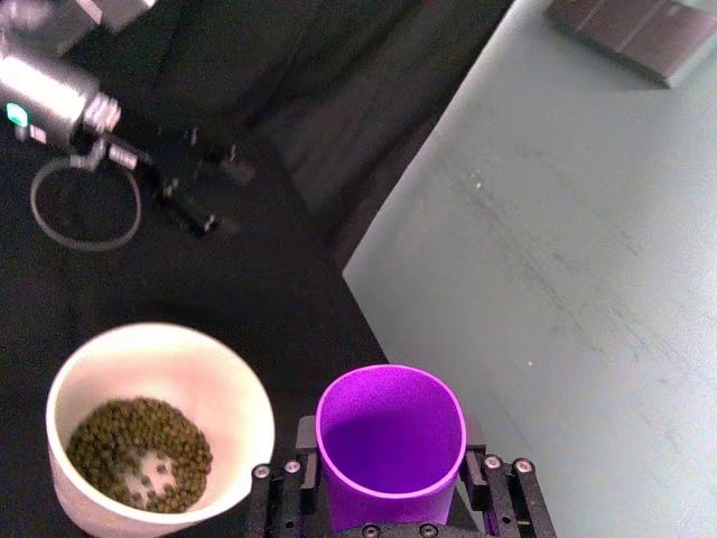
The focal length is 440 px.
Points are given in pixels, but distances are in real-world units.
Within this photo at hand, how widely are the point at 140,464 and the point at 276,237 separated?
387 mm

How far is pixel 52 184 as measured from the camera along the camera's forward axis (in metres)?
0.443

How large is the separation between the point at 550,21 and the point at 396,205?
1.500 ft

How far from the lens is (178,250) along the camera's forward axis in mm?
492

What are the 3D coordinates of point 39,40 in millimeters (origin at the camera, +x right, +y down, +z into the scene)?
(-227, -164, 312)

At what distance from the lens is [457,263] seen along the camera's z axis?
33.91 inches

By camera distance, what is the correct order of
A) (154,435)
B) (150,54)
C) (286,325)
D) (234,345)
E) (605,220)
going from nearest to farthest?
(154,435)
(234,345)
(286,325)
(605,220)
(150,54)

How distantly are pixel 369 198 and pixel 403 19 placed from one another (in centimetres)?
34.0

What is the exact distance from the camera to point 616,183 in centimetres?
67.3

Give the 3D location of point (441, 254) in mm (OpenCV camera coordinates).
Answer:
(170, -30, 892)

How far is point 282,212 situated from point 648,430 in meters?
0.609

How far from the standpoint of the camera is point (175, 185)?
1.248ft

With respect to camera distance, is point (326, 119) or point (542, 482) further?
point (326, 119)

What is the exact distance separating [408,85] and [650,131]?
433 millimetres

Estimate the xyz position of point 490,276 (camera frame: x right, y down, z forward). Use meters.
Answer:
(0.242, 0.012, 0.806)

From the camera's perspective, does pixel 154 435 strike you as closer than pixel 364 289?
Yes

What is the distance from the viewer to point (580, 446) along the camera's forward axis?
0.651 m

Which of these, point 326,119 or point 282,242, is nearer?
point 282,242

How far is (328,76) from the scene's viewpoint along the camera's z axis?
2.809 feet

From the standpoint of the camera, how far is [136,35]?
0.704 metres

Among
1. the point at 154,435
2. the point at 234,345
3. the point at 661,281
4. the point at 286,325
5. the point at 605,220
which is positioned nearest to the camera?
the point at 154,435

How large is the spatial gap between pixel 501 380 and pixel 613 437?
0.609 feet

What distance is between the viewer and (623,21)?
0.672 m
